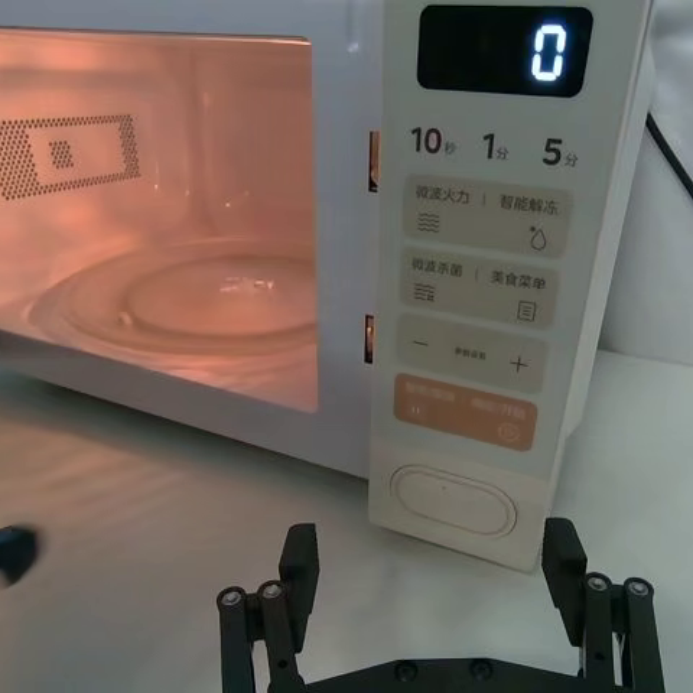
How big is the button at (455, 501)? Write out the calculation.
Physical size ≈ 5.7 cm
Edges: (391, 482), (516, 519)
Size in the image = sqrt((516 - 391)^2 + (519 - 482)^2) = 130 px
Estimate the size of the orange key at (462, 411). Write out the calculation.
Physical size ≈ 5.8 cm
Edges: (394, 395), (533, 428)
Size in the image = sqrt((533 - 394)^2 + (428 - 395)^2) = 143 px
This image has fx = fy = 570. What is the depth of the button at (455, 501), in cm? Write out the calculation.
Depth = focal length * physical size / size in the image = 570 * 5.7 / 130 = 25.0 cm
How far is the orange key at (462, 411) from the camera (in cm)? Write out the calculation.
Depth = focal length * physical size / size in the image = 570 * 5.8 / 143 = 23.1 cm
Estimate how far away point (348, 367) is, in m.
0.24
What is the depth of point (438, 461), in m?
0.24
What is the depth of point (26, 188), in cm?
41.7
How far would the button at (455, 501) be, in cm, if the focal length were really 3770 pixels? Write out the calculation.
Depth = focal length * physical size / size in the image = 3770 * 5.7 / 130 = 165.3 cm
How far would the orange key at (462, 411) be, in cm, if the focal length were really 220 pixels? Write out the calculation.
Depth = focal length * physical size / size in the image = 220 * 5.8 / 143 = 8.9 cm
